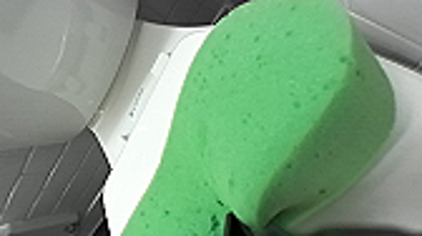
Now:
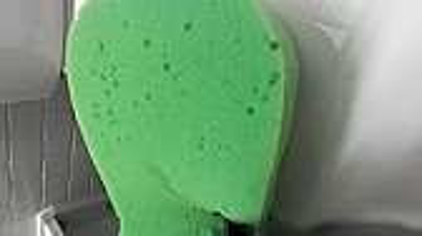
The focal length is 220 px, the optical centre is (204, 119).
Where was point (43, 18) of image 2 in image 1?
[92, 82]
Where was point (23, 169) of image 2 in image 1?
out of view
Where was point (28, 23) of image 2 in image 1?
[76, 85]
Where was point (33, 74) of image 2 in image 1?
[59, 127]
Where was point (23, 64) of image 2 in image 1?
[54, 119]
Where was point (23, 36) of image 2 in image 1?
[66, 96]
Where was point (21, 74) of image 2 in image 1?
[47, 127]
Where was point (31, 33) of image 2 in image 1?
[74, 94]
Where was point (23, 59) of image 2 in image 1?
[56, 115]
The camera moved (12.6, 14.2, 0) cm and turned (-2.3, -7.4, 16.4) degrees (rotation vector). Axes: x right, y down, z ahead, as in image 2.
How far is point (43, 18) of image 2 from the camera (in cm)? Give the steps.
Same point in image 1: (92, 82)
Lens distortion: small
With the camera's turn undone = (92, 82) rotated by (2.3, 7.4, -16.4) degrees = (118, 103)
Shift in y = 103 - 18 = 85 px
Pixels from centre = 103 - 119 = -16 px
Depth = (focal length · move down - pixels from centre · move ahead) / shift = (220 · 14.2 - (-16) · 0) / 85 = (3124 - 0) / 85 = 3124 / 85 = 36.8 cm
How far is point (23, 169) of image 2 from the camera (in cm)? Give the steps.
Same point in image 1: out of view, so can't triangulate
Depth by eye ≈ 65.0 cm
